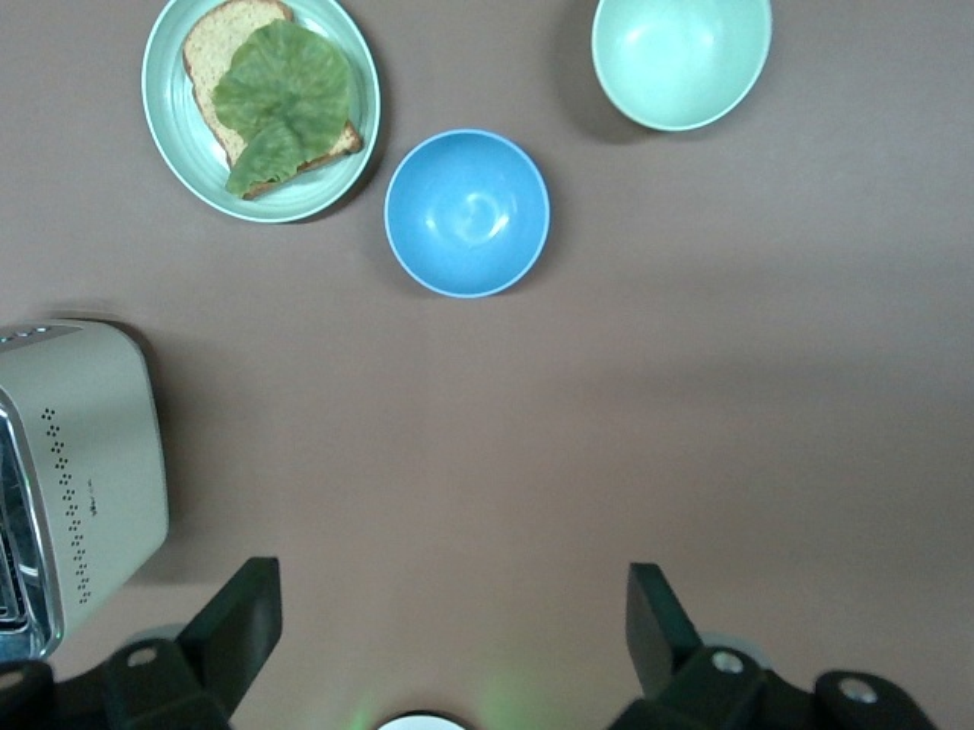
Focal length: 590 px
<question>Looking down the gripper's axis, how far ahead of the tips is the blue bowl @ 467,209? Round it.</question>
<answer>15 in</answer>
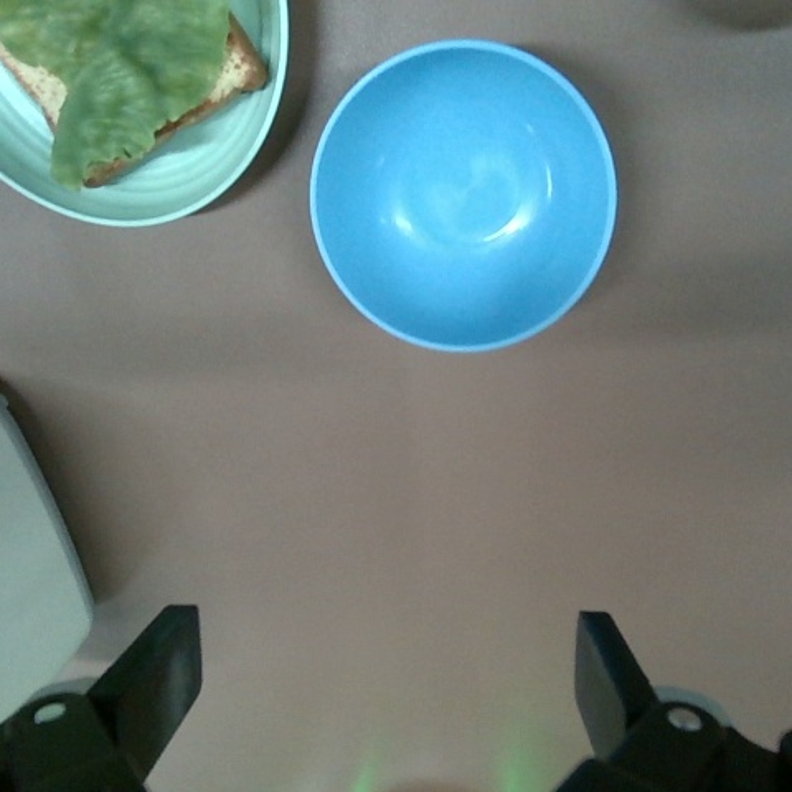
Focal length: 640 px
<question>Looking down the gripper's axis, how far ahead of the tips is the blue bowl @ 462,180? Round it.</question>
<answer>7 in</answer>
